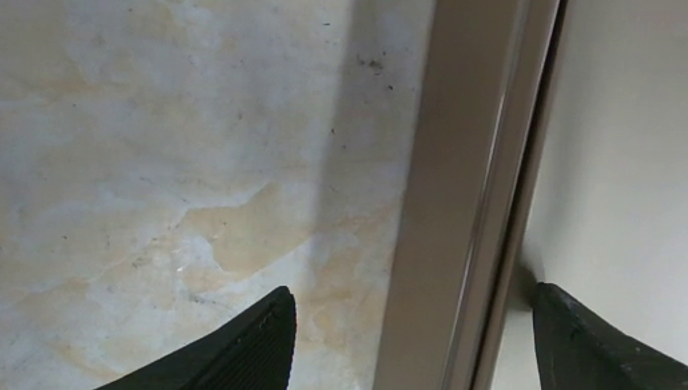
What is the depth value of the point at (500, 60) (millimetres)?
~149mm
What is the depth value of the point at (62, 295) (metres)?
~0.184m
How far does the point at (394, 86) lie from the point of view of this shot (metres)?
~0.190m
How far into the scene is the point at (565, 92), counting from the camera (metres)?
~0.139m
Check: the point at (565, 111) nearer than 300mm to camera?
Yes
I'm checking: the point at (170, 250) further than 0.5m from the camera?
No
